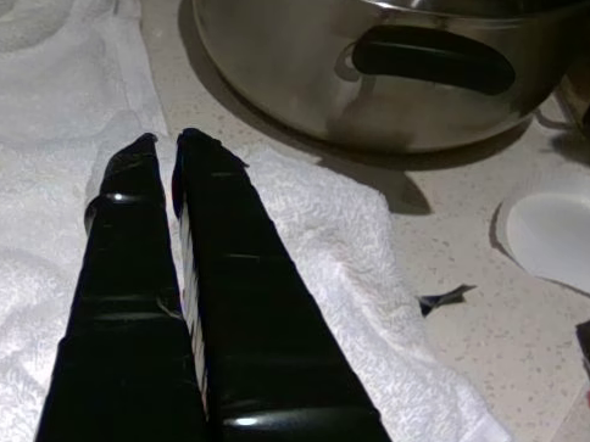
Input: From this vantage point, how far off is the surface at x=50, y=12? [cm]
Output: 53.1 centimeters
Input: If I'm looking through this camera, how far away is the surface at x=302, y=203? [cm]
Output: 35.1 centimeters
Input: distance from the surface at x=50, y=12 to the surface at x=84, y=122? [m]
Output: 0.116 meters
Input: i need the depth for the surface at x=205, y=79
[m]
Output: 0.538 meters
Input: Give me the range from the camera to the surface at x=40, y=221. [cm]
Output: 40.4 centimeters
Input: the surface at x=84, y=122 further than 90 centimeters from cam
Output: nope
